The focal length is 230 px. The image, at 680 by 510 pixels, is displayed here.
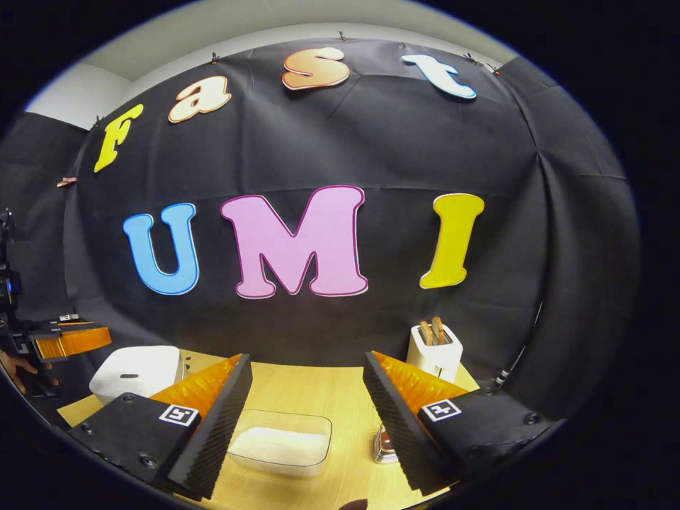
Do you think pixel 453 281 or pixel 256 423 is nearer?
pixel 256 423

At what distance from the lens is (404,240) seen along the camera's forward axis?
1.826 ft

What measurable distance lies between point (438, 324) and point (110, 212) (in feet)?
3.839

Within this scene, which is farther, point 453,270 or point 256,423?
point 453,270

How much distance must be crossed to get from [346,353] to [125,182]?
3.259 feet

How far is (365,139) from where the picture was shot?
0.500m

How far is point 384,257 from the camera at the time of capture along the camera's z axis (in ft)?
1.857

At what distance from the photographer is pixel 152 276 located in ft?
1.775

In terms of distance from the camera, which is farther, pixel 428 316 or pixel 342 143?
pixel 428 316

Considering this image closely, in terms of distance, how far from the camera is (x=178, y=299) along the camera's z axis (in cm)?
57.9

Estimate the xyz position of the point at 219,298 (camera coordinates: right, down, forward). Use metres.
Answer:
(-0.348, 0.146, 0.583)

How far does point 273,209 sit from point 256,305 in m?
0.311

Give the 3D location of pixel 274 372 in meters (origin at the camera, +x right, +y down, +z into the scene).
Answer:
(-0.205, 0.454, 0.648)

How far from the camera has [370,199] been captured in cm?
53.0

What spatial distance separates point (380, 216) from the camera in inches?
21.24

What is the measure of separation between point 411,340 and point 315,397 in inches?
13.45

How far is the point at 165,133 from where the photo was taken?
44.3 cm

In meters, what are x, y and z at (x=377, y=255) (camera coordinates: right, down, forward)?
(0.096, 0.001, 0.564)

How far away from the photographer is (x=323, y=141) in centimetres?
49.8

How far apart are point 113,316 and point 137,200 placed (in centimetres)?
61.8

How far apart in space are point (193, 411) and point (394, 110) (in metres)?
0.700
